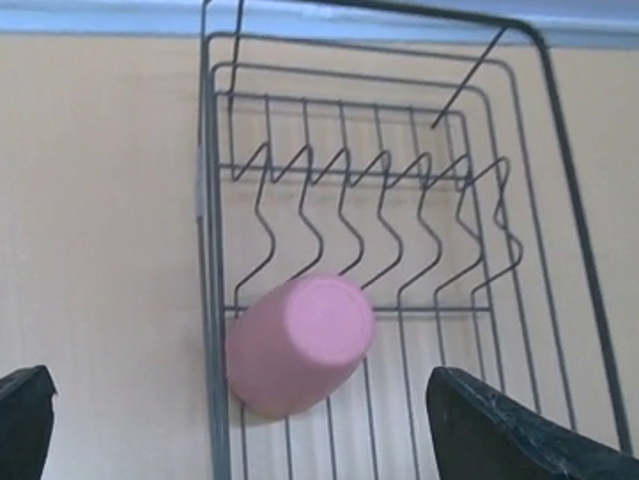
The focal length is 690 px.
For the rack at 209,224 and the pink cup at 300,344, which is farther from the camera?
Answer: Probably the rack.
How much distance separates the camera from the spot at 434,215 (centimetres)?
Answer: 56.8cm or so.
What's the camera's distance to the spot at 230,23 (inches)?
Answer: It's 22.8in away.
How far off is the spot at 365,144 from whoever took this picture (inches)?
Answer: Close to 22.6in.
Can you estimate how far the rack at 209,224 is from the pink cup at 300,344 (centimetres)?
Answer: I get 16.9cm.
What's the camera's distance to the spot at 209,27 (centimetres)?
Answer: Close to 57.2cm.
